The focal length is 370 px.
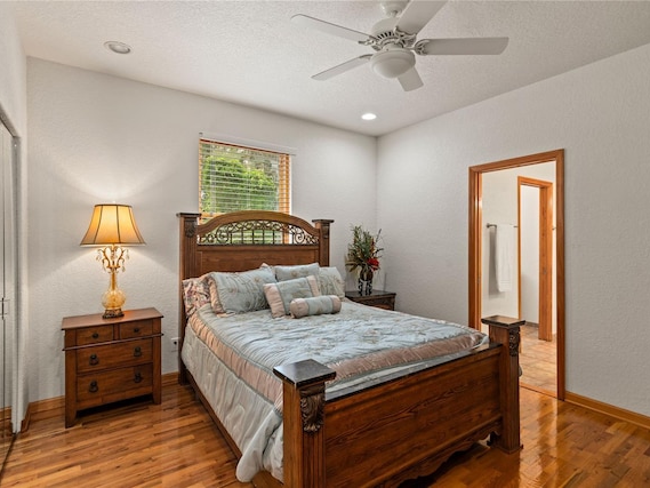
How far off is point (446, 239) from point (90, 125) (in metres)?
3.57

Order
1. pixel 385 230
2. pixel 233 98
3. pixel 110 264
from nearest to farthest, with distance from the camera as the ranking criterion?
1. pixel 110 264
2. pixel 233 98
3. pixel 385 230

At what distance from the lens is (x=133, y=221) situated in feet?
9.74

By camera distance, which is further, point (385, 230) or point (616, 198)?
point (385, 230)

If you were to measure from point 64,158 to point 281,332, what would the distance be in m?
2.27

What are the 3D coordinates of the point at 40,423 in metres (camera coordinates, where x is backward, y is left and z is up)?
(-2.67, 2.06, -1.30)

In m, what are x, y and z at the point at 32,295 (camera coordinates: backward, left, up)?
(-2.84, 2.26, -0.40)

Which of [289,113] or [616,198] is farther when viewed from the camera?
[289,113]

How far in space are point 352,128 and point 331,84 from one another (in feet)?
4.26

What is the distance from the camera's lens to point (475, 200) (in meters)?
3.80

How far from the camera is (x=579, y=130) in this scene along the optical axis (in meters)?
2.97

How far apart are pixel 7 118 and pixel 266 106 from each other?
2226 mm

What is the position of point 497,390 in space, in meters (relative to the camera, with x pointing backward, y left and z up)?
(-2.29, -1.08, -0.91)

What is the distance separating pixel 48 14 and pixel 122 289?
6.65 feet

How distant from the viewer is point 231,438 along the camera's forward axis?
2.12 meters

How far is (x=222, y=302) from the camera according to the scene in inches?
117

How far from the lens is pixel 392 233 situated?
4.71 meters

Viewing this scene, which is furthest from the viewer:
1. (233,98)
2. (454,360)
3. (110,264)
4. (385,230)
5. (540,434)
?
(385,230)

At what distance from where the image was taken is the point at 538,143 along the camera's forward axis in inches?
128

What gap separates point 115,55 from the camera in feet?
9.18

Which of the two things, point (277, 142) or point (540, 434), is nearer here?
point (540, 434)

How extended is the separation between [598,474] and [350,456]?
1.55 metres

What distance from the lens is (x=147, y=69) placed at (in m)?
3.02
